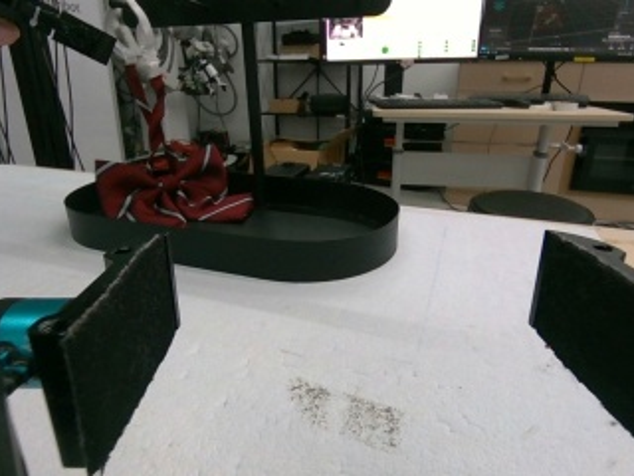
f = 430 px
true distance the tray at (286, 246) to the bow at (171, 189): 0.16 m
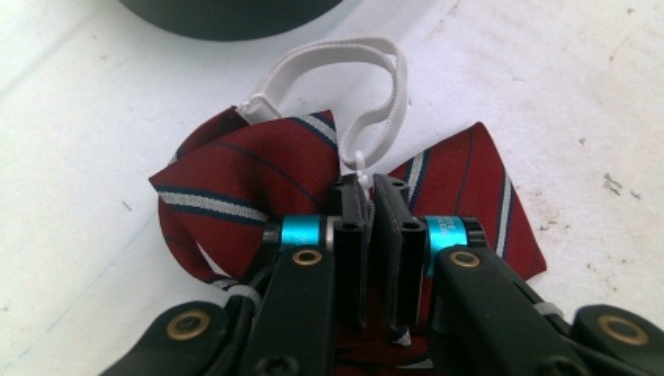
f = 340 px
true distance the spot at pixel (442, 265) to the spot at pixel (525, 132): 0.10 m
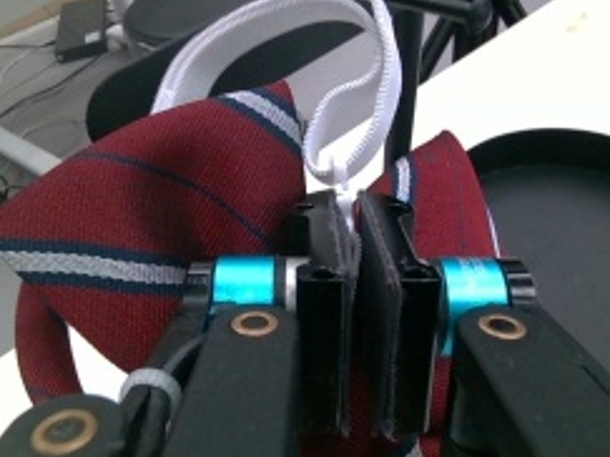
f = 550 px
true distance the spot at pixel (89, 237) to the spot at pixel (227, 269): 0.02 m
